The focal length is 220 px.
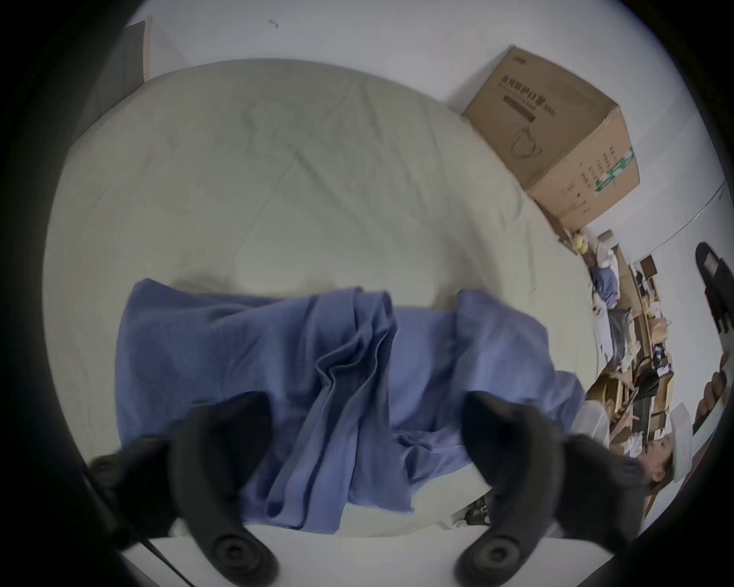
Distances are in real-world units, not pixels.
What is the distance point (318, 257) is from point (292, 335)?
71mm

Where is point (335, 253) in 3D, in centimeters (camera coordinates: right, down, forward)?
(-2.8, -3.5, 18.4)

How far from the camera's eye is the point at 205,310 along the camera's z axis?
12.1 cm

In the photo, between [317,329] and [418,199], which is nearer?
[317,329]

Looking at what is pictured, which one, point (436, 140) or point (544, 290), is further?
point (436, 140)

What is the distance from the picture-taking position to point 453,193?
0.993 feet

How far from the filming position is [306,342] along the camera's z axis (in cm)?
13.7

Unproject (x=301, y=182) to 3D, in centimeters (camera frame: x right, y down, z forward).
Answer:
(-6.9, -11.9, 20.2)

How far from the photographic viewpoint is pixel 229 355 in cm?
11.9

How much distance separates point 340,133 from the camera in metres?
0.266

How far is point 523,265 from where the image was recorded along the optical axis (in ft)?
1.022

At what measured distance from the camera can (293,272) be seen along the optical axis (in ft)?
0.540

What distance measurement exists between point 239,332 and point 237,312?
0.59 inches

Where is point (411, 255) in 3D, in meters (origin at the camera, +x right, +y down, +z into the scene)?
(0.044, -0.039, 0.215)

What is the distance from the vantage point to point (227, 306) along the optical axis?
0.129 metres

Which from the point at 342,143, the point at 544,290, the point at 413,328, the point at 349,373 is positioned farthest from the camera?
the point at 544,290

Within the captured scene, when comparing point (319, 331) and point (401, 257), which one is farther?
point (401, 257)

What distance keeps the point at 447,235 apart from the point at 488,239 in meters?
0.094

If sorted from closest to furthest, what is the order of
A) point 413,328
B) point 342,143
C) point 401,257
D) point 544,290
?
point 413,328, point 401,257, point 342,143, point 544,290

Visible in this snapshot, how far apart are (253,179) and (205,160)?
7.9 centimetres

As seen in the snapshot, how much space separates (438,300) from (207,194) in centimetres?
25.5

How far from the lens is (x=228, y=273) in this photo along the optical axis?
5.72 inches

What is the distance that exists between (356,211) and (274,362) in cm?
16.0
